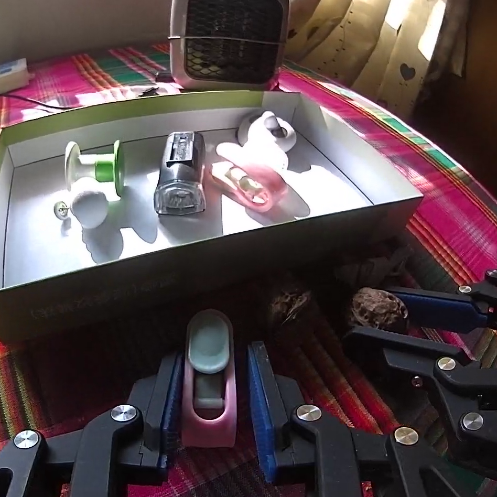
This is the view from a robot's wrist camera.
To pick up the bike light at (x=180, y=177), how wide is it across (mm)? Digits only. 24
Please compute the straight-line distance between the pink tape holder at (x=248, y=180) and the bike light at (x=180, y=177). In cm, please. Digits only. 3.8
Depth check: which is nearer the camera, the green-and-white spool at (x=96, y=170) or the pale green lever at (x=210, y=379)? pale green lever
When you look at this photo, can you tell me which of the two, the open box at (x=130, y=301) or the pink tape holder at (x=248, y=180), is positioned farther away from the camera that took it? pink tape holder
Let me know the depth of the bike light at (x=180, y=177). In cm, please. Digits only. 16.5
